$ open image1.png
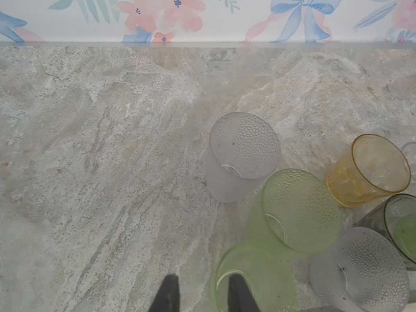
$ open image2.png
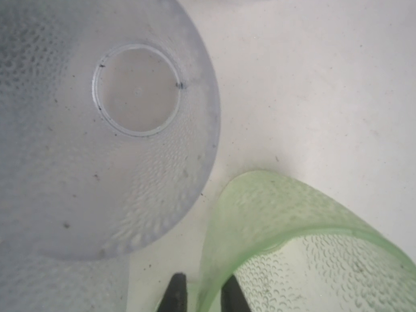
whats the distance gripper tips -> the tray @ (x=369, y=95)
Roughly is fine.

12cm

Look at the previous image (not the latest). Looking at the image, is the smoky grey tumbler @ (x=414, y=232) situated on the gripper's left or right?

right

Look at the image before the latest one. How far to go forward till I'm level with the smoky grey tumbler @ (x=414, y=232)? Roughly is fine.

18cm

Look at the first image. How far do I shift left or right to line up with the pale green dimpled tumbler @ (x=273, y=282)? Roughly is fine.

right: 6cm

